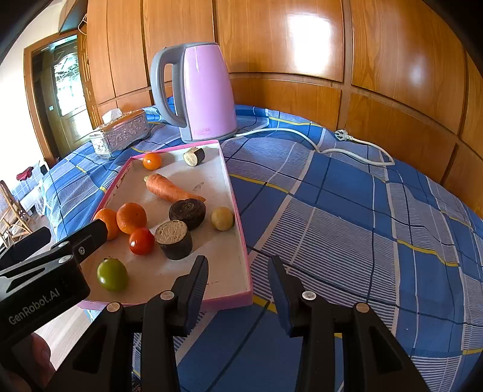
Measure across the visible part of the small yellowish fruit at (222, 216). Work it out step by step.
Real size: about 2.7 cm
Opposite edges: (222, 206), (222, 231)
Size in the image = 231 - 206 = 25 px
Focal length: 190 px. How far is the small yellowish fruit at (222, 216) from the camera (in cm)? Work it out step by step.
Distance from the camera = focal length * real size / size in the image = 190 * 2.7 / 25 = 20.5 cm
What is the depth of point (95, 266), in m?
0.17
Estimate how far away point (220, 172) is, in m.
0.30
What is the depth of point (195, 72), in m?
0.29
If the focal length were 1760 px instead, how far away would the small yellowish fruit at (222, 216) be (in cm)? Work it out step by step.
Distance from the camera = focal length * real size / size in the image = 1760 * 2.7 / 25 = 190.1 cm
